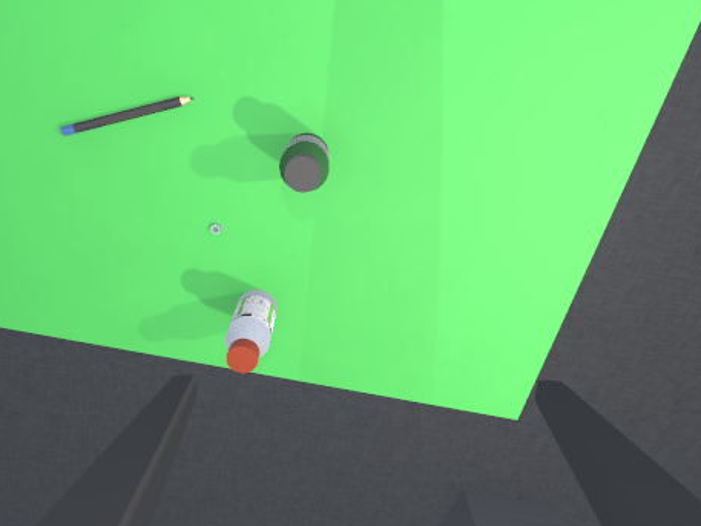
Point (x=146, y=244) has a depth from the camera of 0.474 meters.
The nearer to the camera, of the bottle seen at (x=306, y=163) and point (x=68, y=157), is the bottle seen at (x=306, y=163).
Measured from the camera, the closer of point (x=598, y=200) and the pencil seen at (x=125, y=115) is the pencil seen at (x=125, y=115).
